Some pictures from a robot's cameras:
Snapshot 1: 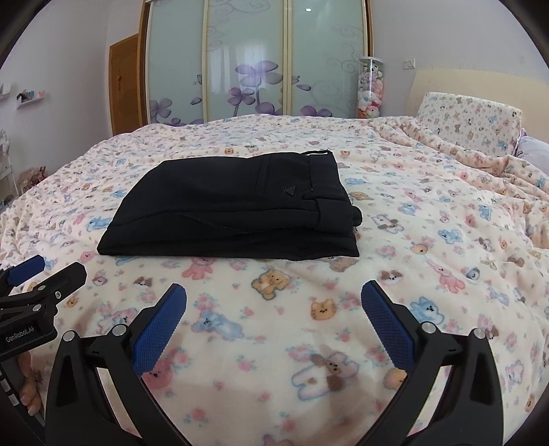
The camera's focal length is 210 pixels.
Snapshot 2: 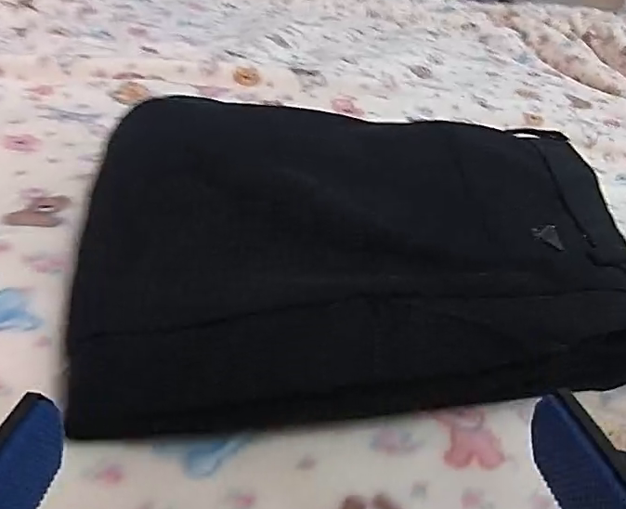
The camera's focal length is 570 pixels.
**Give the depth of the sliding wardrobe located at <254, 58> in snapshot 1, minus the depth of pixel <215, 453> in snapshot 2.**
145.9 centimeters

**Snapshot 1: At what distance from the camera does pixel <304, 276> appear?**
roughly 18.7 centimeters

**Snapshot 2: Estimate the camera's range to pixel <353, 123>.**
roughly 36.0 centimeters

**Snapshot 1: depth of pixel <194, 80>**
roughly 175.2 centimeters

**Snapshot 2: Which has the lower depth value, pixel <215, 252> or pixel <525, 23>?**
pixel <215, 252>

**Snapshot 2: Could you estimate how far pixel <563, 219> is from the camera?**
roughly 33.1 centimeters

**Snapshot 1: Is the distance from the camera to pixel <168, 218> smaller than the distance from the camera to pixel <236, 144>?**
yep

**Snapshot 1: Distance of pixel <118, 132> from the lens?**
roughly 243.4 centimeters

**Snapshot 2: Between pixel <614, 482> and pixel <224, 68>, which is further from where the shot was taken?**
pixel <224, 68>

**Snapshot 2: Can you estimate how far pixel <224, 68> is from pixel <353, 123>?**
roughly 21.4 centimeters

